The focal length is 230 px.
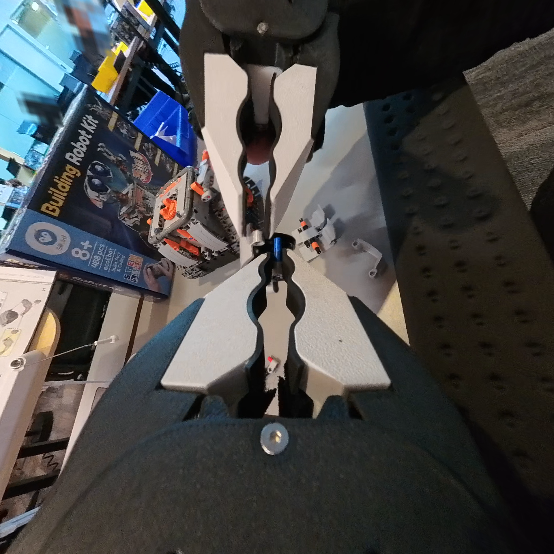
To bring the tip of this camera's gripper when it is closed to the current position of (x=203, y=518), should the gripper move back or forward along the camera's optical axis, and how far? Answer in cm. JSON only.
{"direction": "back", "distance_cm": 11.2}

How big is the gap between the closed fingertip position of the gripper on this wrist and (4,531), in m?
0.42

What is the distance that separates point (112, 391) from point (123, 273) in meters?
0.39

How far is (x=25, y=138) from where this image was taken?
15.838ft

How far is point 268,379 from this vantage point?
0.28 metres

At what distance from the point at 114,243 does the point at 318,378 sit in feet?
1.42

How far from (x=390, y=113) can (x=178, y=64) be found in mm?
3954

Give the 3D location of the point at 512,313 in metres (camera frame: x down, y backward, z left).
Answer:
(0.026, -0.164, -0.166)

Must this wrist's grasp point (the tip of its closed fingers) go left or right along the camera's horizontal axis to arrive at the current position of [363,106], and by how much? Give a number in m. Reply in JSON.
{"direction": "right", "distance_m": 0.118}

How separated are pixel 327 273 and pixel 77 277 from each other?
0.36m

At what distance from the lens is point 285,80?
0.14m

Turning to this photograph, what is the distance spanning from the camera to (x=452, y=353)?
0.576 ft

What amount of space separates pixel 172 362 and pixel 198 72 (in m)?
0.16

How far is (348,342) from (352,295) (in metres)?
0.19

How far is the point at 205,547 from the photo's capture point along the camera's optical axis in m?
0.04

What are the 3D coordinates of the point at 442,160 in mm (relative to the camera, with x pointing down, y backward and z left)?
(-113, -225, -160)

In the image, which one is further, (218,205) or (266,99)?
(218,205)

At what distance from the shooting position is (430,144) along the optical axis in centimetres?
23.6

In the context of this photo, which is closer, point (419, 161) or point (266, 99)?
point (266, 99)

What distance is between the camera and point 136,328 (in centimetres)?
48.7

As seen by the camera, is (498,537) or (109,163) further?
(109,163)

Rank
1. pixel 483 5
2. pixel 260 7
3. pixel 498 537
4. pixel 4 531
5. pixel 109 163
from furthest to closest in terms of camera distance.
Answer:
pixel 109 163
pixel 4 531
pixel 483 5
pixel 260 7
pixel 498 537

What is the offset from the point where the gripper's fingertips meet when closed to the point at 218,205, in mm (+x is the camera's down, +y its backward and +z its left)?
(-82, -166, 80)

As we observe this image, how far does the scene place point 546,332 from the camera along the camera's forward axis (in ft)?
0.50

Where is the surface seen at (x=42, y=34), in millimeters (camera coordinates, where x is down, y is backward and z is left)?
(-4834, -4628, 4668)

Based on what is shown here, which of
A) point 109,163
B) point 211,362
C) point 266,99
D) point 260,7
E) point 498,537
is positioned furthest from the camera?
point 109,163

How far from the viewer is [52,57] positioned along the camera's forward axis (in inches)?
189.90
